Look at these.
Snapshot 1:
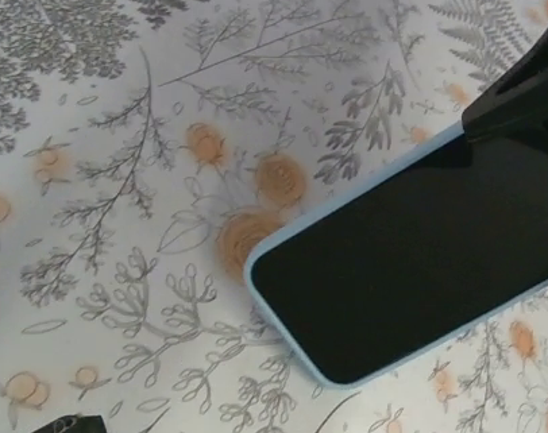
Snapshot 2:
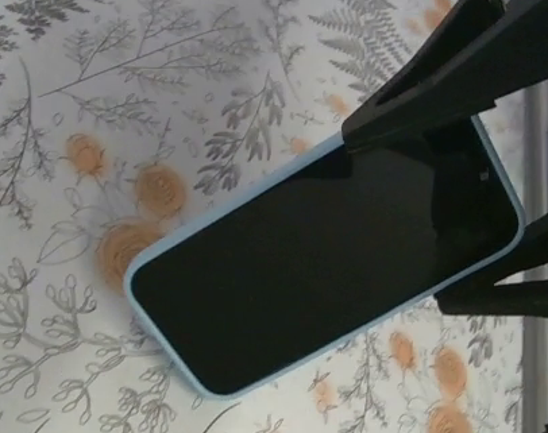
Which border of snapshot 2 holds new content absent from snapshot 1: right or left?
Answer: Right
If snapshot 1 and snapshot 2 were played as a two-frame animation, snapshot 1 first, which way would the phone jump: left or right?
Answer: Left
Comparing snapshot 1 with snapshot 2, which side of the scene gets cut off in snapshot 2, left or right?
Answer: Left
